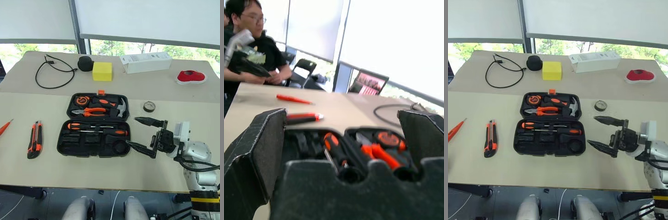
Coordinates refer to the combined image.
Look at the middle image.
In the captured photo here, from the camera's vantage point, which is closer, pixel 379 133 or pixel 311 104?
pixel 379 133

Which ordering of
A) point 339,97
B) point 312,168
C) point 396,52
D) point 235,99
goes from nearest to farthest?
point 312,168
point 235,99
point 339,97
point 396,52

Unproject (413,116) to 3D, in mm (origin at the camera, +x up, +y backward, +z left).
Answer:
(-3, -89, -39)

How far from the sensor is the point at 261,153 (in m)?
0.064

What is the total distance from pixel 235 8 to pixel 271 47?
0.994 ft

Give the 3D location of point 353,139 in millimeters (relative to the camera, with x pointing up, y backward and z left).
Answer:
(-63, -394, -41)

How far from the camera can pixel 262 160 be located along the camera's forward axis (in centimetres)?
6.5

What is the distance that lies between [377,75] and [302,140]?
807mm

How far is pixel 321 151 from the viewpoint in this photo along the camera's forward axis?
323 millimetres

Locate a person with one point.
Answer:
(274, 53)

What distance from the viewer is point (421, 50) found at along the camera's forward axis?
3.044 ft

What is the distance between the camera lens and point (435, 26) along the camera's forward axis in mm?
865

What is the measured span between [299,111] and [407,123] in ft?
1.429

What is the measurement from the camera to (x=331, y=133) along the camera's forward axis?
14.51 inches

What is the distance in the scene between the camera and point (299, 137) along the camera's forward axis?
33.9 centimetres

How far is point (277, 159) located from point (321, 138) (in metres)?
0.279

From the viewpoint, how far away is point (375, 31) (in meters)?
1.222

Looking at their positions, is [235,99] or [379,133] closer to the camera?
[379,133]
